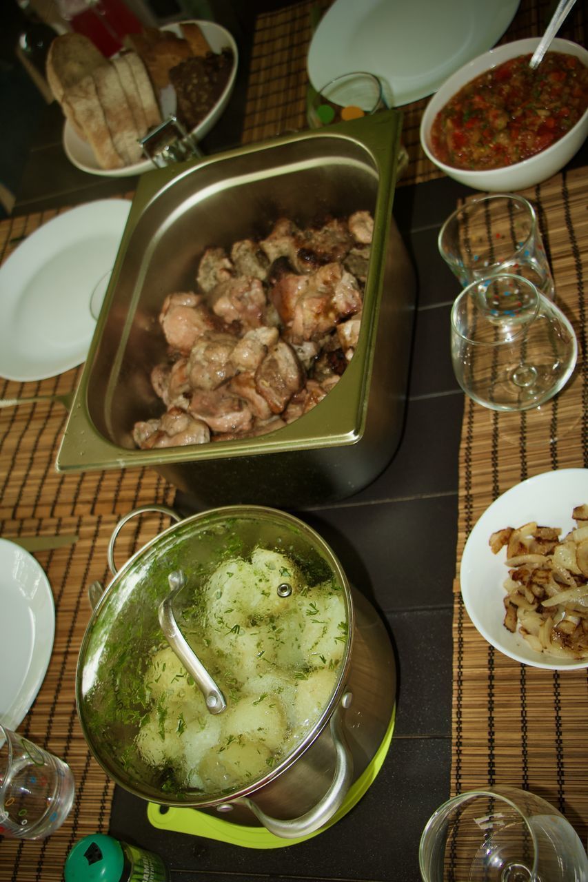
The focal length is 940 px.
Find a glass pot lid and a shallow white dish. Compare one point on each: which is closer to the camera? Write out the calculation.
Glass pot lid: at (238, 641), depth ≈ 63.1 cm
Shallow white dish: at (167, 107), depth ≈ 107.5 cm
Compare the depths: 63.1 < 107.5
Closer to the camera: glass pot lid
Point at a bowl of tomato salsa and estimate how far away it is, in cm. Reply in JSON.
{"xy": [509, 116], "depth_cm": 83.3}
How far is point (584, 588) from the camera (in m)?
0.631
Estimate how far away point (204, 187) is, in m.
0.879
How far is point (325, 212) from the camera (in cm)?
87.3
